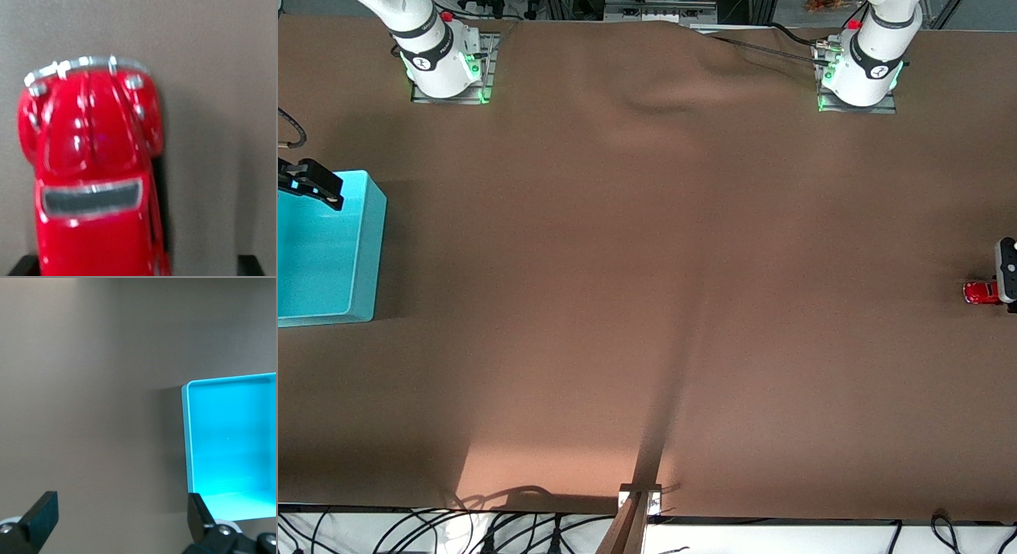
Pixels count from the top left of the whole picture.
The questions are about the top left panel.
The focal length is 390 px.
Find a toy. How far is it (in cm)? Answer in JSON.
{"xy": [96, 218], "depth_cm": 11.8}
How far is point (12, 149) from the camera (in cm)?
13.4
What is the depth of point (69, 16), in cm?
12.9
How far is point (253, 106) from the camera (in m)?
0.139
